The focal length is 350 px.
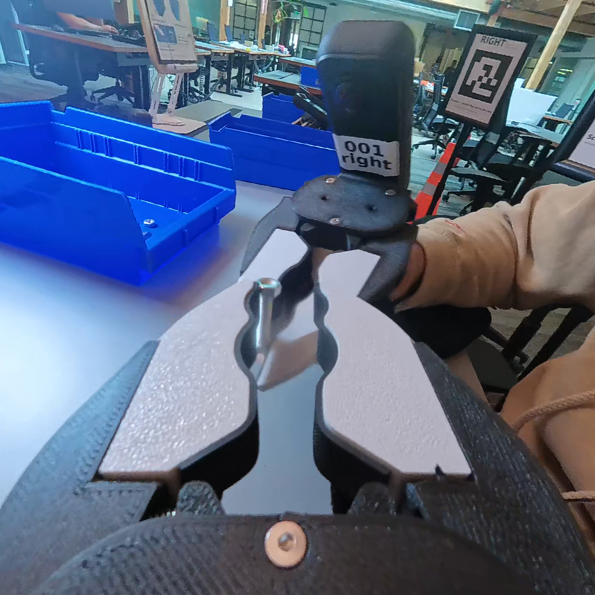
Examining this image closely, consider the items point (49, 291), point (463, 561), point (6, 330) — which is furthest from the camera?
point (49, 291)

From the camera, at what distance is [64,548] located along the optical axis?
50 millimetres

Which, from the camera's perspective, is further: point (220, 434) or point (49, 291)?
point (49, 291)

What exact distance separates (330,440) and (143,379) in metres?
0.046

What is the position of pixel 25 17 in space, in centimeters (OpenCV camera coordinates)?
(-230.7, -236.8, 294.8)

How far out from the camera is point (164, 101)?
4.468 meters

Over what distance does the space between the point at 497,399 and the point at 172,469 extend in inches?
21.42

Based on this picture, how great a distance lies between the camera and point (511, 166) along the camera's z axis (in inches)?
118.11

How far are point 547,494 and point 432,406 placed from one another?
0.023m

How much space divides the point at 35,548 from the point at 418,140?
18.695 ft

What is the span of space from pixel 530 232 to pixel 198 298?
13.47 inches

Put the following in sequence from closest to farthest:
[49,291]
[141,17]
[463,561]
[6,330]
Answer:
[463,561] < [6,330] < [49,291] < [141,17]

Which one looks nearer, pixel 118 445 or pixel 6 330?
pixel 118 445

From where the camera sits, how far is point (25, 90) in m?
3.947

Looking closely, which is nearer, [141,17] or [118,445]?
[118,445]

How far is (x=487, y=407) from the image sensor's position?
7.7 centimetres

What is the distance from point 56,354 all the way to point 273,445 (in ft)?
0.598

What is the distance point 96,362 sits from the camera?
264mm

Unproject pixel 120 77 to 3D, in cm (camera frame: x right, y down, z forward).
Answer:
(-169.4, -209.0, 331.7)

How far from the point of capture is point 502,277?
1.165ft

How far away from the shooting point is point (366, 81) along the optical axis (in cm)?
16.6

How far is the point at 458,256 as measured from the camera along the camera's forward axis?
0.329 metres

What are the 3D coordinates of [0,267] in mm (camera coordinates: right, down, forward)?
(-292, -29, 333)
